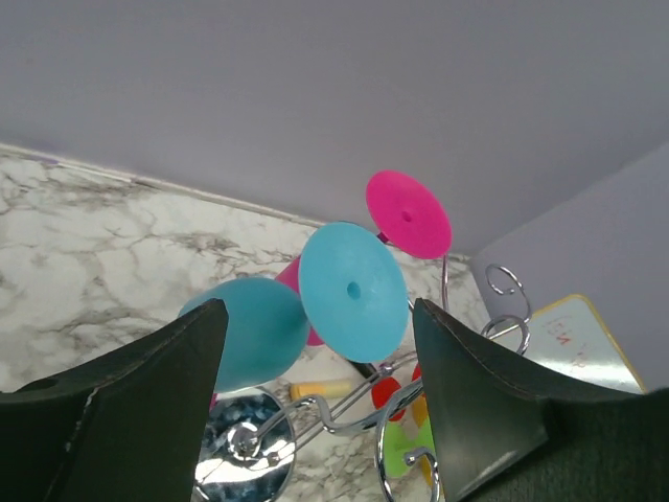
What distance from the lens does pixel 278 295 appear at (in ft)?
0.864

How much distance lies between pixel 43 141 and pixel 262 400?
0.413 m

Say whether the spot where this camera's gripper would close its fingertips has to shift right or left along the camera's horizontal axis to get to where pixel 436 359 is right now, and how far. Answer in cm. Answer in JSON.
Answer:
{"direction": "right", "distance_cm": 3.4}

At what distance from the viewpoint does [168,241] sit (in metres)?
0.550

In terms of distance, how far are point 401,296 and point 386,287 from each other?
0.012 meters

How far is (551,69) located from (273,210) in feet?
1.518

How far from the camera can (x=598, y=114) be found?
0.658 meters

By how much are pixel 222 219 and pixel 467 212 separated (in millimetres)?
524

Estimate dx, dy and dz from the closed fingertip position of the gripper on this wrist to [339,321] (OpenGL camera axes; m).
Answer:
(0.007, -0.013, -0.054)

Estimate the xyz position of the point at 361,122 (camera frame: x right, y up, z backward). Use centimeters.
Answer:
(3.2, 18.3, -56.4)

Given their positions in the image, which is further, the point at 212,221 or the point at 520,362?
the point at 212,221

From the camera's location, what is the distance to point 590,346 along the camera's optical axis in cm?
74.3

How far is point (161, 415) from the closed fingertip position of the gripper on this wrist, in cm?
6.8

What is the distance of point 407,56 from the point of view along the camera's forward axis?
478 mm

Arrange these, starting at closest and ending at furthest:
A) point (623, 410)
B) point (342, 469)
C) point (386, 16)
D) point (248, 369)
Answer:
point (623, 410) → point (248, 369) → point (386, 16) → point (342, 469)

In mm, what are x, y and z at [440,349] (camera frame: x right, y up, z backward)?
(27, -24, -107)

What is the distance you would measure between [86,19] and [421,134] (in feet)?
1.416

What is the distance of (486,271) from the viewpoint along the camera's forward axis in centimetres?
106.9

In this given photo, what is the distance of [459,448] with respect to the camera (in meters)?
0.091

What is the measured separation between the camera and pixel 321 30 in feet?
1.405

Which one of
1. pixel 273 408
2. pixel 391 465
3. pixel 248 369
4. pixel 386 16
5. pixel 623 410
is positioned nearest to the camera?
pixel 623 410

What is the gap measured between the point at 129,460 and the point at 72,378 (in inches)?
0.76

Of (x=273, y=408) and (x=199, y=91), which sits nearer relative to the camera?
(x=199, y=91)

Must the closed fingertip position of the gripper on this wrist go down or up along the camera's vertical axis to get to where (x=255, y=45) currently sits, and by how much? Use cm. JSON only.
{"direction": "up", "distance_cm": 24.1}

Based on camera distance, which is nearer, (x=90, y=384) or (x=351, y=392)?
(x=90, y=384)

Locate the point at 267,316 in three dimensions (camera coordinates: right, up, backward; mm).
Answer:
(-44, -37, -255)

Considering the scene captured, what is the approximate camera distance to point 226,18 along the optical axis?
1.300 feet
